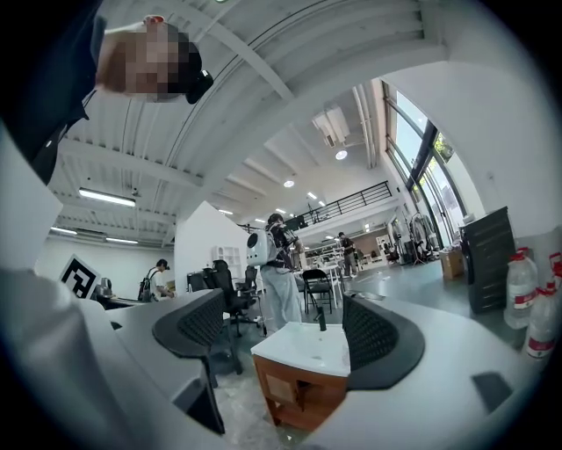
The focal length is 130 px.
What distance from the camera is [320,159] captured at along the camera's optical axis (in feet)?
19.129

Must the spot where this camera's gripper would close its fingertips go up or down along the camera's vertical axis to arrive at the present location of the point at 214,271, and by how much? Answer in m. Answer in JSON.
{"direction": "down", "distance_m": 0.589}

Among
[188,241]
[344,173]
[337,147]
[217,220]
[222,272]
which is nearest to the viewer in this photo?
[222,272]

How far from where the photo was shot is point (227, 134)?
53.71 inches

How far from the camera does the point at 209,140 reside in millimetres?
1377

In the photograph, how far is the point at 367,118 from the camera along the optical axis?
10.029ft

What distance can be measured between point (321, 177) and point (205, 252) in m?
6.074

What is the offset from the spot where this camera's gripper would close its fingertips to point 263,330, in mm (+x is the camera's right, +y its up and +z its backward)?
(-261, -1464, -1551)

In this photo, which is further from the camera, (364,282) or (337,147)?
(337,147)

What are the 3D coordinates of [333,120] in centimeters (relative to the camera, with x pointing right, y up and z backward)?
(169.4, 351.4, -356.5)

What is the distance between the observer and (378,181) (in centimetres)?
505.3

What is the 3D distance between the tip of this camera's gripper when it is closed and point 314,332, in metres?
0.847

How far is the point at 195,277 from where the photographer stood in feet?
7.786

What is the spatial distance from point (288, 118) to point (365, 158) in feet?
20.178

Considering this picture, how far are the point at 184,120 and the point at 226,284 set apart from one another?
2.096 metres

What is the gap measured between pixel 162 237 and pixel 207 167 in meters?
3.928

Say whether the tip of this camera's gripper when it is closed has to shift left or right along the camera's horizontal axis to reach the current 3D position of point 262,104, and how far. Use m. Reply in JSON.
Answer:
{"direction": "left", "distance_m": 0.204}

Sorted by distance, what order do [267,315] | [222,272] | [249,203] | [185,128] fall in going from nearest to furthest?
[185,128] < [222,272] < [267,315] < [249,203]

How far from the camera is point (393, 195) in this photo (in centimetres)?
456.0

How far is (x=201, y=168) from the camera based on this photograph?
1.778m

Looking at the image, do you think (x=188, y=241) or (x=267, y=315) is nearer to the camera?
(x=267, y=315)

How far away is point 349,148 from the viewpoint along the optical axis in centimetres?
482.9

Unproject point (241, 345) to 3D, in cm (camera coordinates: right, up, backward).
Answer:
(-49.1, -145.5, -126.4)

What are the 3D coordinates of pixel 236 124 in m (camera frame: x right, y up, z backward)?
(-0.526, 1.184, -1.271)

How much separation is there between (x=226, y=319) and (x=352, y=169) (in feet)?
23.070

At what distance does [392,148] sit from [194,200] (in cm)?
633.1
